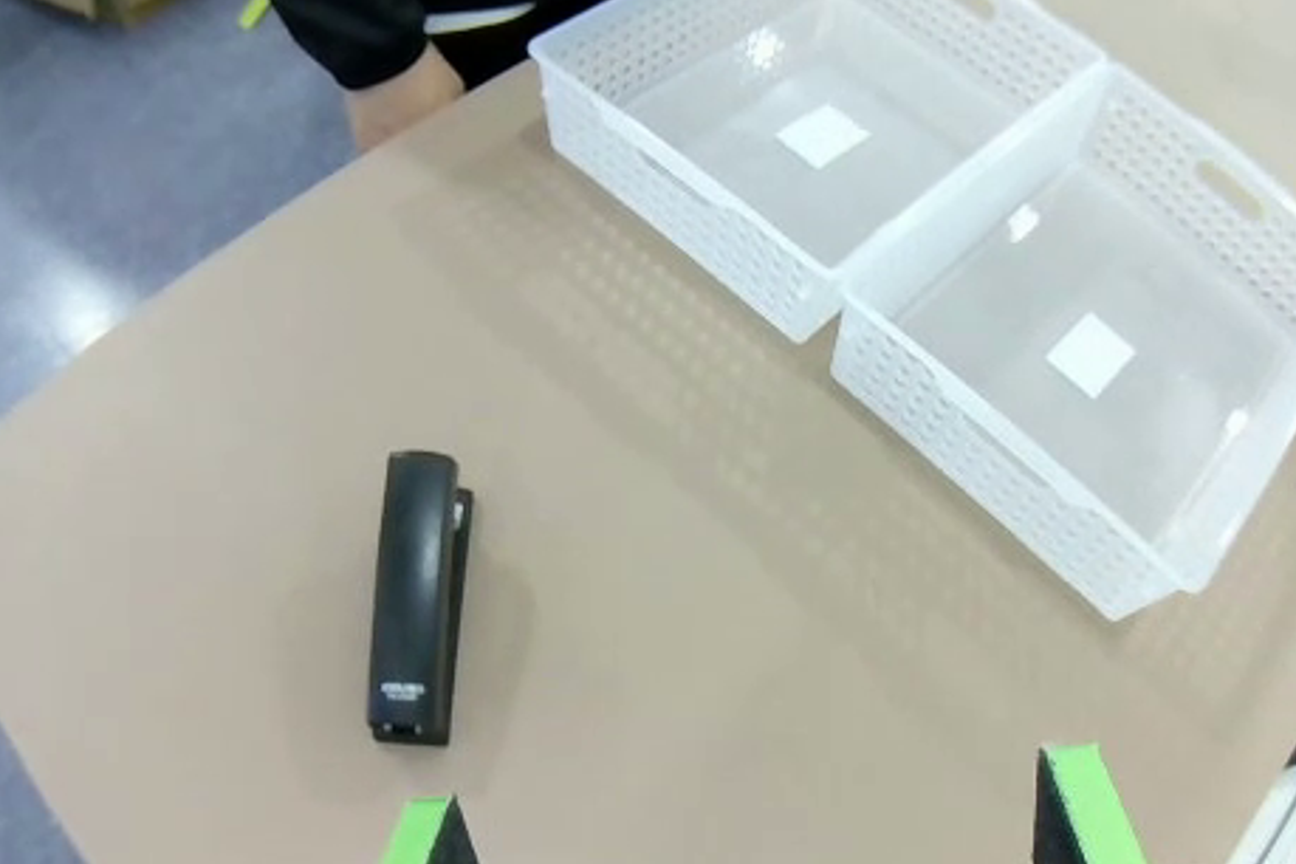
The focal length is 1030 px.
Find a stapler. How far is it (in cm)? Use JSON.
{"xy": [422, 597], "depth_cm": 39.8}
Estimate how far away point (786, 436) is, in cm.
50.2
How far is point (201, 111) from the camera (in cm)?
176.7
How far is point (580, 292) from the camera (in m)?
0.527
